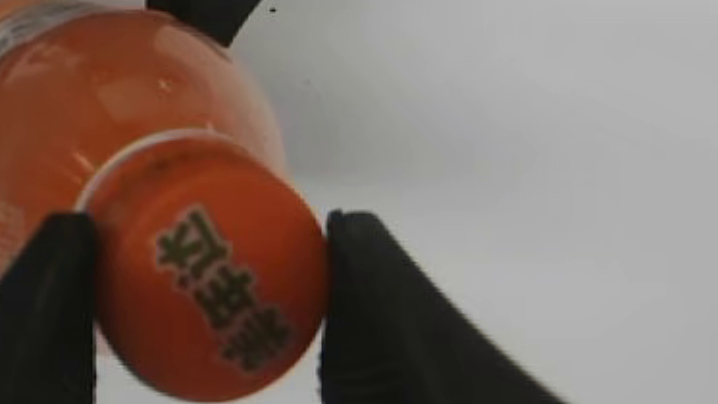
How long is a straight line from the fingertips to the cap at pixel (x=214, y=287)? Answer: 1.4 cm
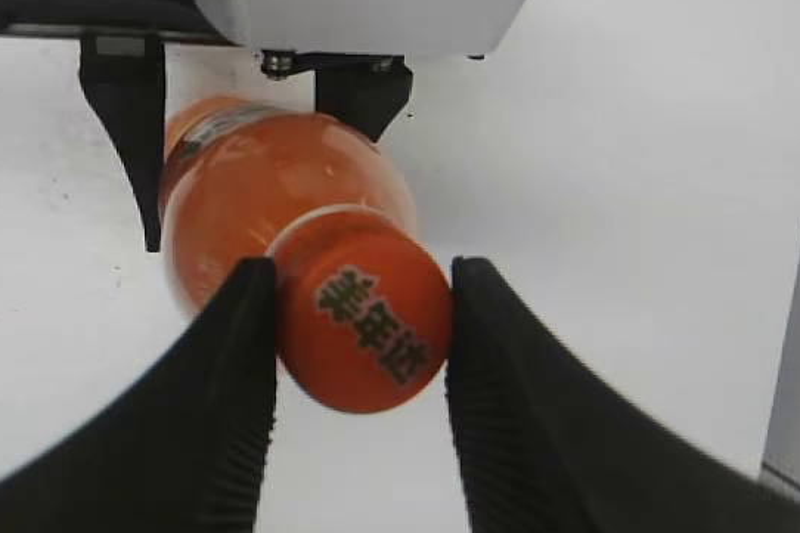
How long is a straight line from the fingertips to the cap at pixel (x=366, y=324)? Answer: 1.2 cm
